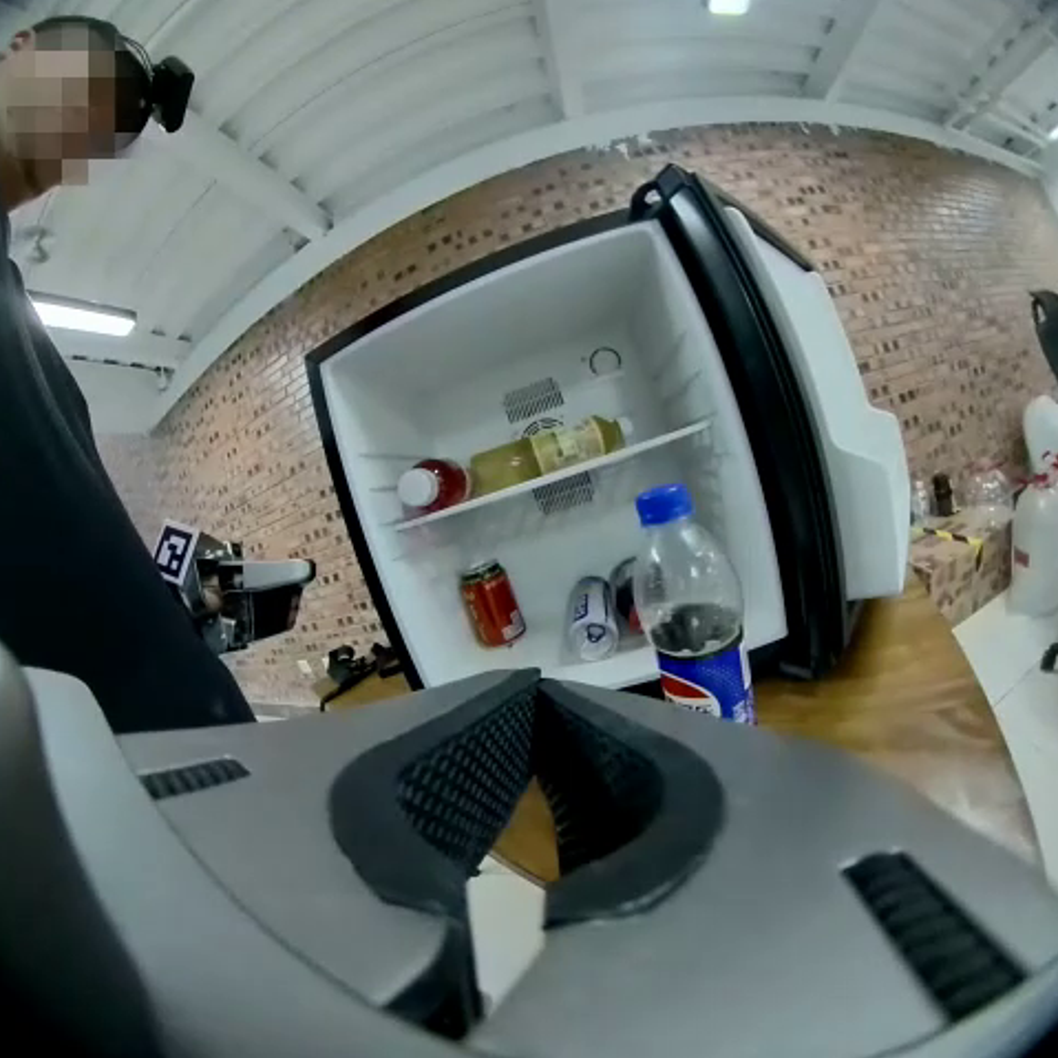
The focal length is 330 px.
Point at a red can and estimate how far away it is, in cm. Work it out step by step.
Position in the image: (489, 599)
Opposite edges: (478, 567), (505, 644)
Apparent size = sqrt((505 - 478)**2 + (644 - 567)**2) = 82 px
Physical size ~ 11.8 cm
Depth = focal length * physical size / apparent size = 330 * 11.8 / 82 = 47.5 cm
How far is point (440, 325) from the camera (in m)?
0.339
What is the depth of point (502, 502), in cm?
53.3
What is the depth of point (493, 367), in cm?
49.9
